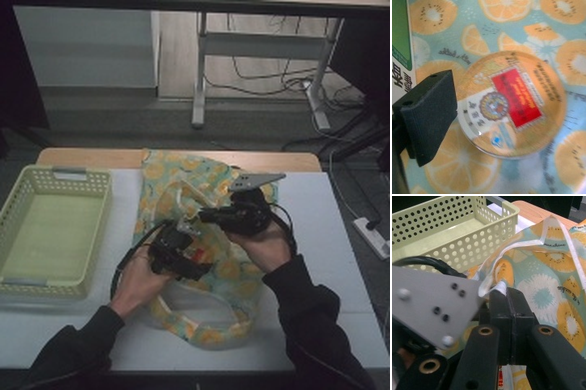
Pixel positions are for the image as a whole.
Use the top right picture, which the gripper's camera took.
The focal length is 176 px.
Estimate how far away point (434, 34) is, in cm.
14.9
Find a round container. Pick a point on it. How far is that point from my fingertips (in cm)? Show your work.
Where the fingertips would meet: at (520, 89), depth ≈ 10.8 cm
Round container: at (511, 107), depth ≈ 11.0 cm
Ahead = object depth - fingertip depth = 11.0 - 10.8 = 0.2 cm
Right of the fingertips ≈ -0.6 cm
Down from the fingertips ≈ 1.1 cm
Distance = sqrt(ahead^2 + right^2 + down^2) = sqrt(0.2^2 + (-0.6)^2 + 1.1^2) = 1.3 cm
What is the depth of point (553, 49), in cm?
15.0
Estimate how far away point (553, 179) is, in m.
0.113
